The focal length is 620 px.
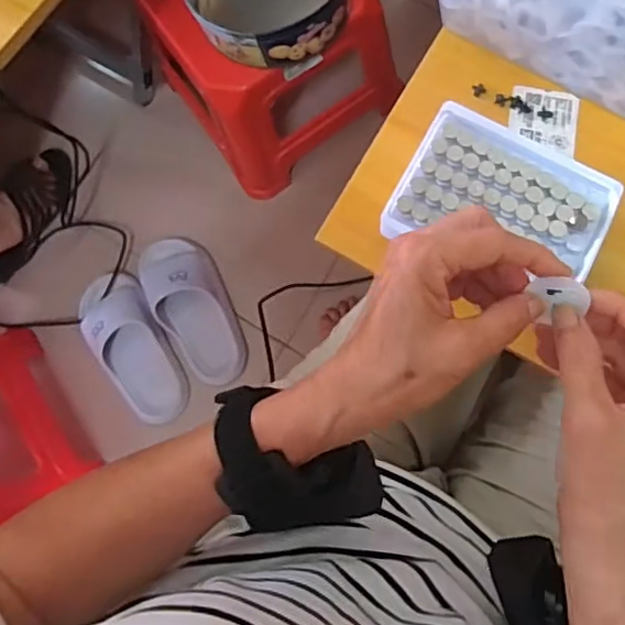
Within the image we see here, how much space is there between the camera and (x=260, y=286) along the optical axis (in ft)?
3.504

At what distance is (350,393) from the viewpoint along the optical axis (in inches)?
11.40

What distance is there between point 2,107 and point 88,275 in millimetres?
289

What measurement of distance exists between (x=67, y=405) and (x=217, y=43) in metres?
0.539

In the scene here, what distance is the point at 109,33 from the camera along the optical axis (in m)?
1.076

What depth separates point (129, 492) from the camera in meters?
0.320

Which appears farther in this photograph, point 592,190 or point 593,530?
point 592,190

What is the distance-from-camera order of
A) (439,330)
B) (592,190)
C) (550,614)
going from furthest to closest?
(592,190)
(550,614)
(439,330)

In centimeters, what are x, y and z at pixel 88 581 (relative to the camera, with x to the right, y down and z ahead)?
(-9.3, 10.9, 31.0)

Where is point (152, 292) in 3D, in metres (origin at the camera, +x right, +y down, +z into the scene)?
(-0.217, -0.040, 0.902)

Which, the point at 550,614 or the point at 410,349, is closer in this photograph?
the point at 410,349

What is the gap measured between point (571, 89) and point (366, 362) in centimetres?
27.5

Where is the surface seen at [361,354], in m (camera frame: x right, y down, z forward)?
(0.024, 0.016, 0.290)

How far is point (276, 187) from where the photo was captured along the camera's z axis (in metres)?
0.947

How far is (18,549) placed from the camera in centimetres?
32.4

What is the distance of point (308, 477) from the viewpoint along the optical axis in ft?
1.086

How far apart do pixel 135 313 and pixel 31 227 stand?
213mm

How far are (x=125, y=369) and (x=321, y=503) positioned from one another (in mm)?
651

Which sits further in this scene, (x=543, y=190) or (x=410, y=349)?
(x=543, y=190)

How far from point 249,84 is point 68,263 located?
1.539 ft

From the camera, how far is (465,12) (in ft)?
1.295

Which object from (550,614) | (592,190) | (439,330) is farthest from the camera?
(592,190)

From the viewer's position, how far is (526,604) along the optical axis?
0.347 meters
